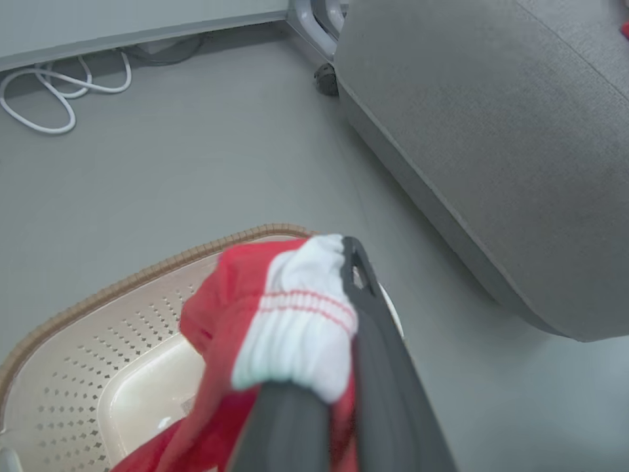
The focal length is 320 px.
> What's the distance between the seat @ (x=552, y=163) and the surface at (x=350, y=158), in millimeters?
360
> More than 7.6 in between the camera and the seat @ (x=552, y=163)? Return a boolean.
True
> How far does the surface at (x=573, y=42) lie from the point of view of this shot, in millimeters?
258
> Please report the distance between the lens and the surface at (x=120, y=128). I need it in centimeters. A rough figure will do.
54
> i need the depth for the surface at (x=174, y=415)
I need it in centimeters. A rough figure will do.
36
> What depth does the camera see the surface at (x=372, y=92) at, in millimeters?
456
